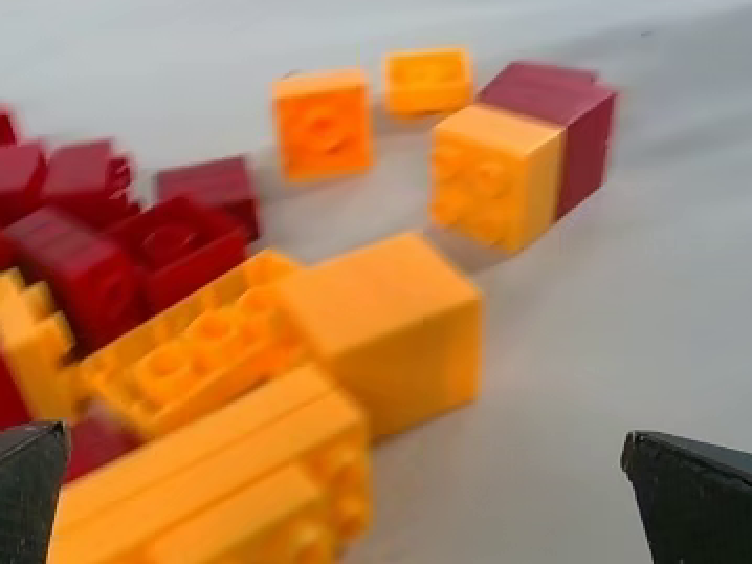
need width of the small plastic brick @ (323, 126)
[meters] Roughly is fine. Probably around 0.03 meters.
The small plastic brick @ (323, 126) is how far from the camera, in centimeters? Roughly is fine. The small plastic brick @ (323, 126) sits about 27 centimeters away.
